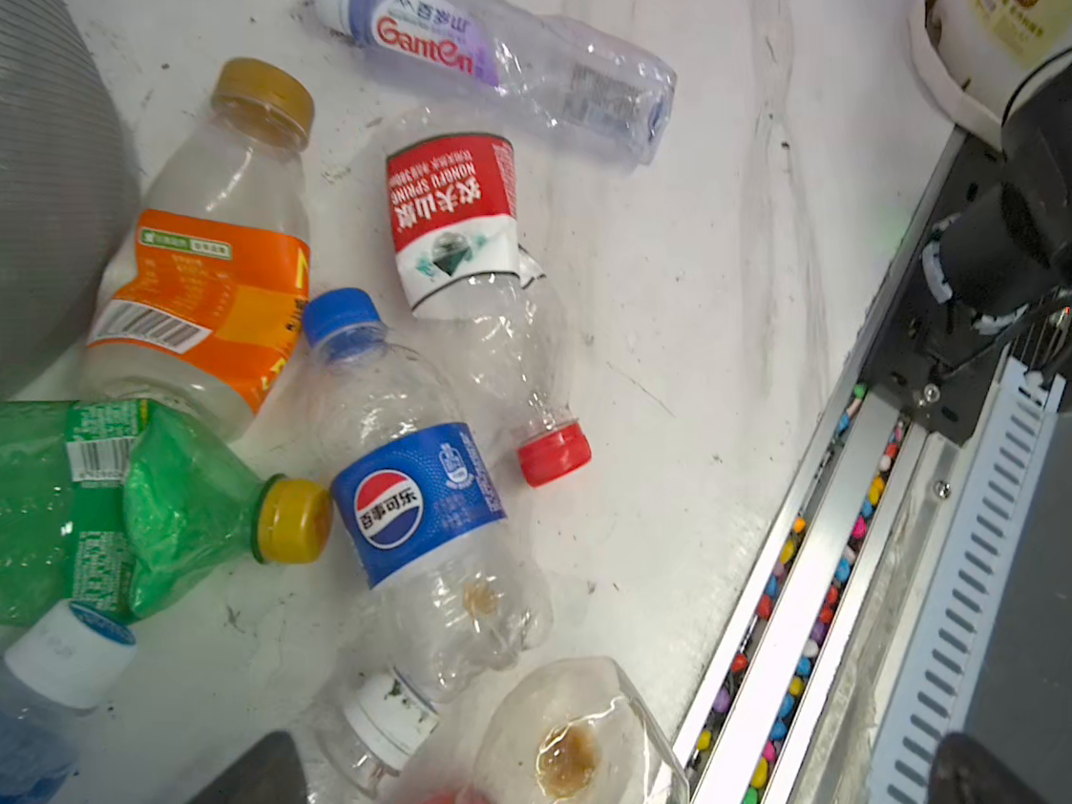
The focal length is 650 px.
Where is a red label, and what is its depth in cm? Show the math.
Pixel: (452, 173)
Edges: (390, 202), (512, 165)
Apparent size = √((512 - 390)² + (202 - 165)²) = 127 px
Physical size ≈ 5.6 cm
Distance from the camera = focal length · physical size / apparent size = 650 · 5.6 / 127 = 28.7 cm
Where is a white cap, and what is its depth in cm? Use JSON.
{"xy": [77, 646], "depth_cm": 21.0}
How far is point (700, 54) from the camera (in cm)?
40.9
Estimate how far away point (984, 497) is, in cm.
36.4
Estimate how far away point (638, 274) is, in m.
0.354
